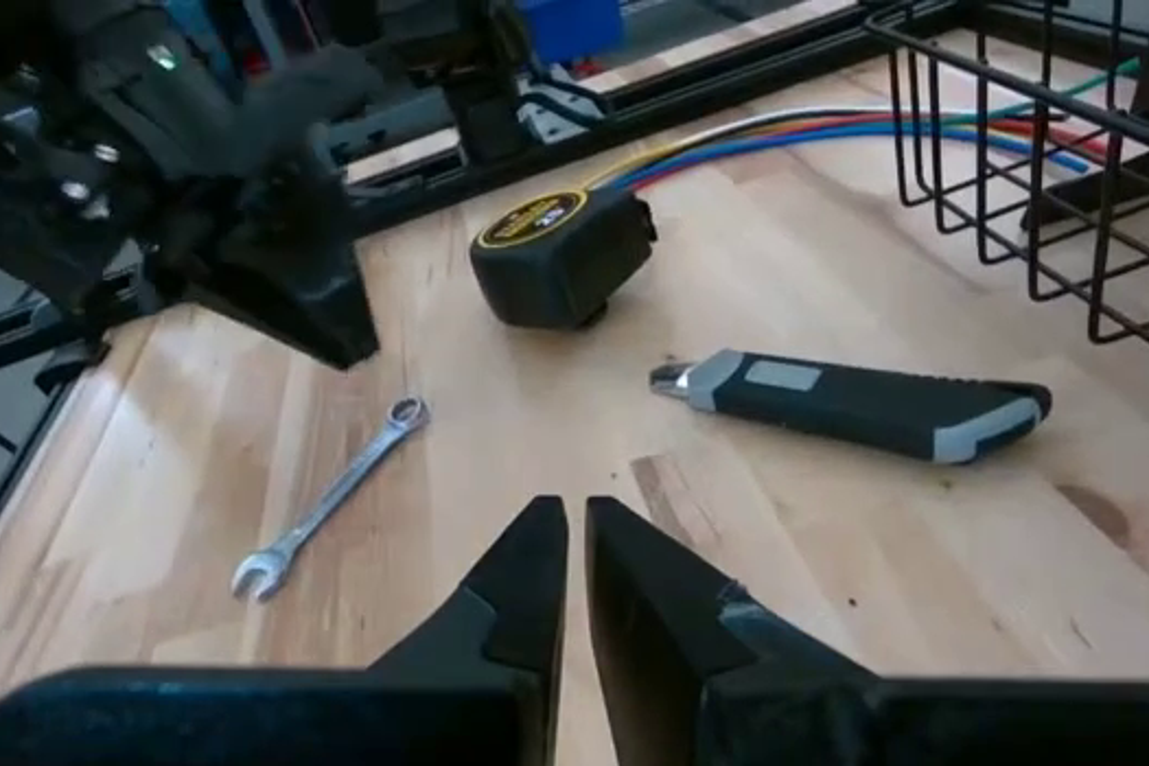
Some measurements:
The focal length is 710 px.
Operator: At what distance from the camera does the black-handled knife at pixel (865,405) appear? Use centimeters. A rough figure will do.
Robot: Somewhere near 26 centimeters.
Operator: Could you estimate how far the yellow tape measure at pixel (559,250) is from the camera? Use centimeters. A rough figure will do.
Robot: About 34 centimeters from the camera.
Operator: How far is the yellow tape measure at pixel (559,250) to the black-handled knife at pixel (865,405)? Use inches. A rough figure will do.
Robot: Close to 6 inches.
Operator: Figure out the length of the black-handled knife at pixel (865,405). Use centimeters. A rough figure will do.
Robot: 15 centimeters or so.
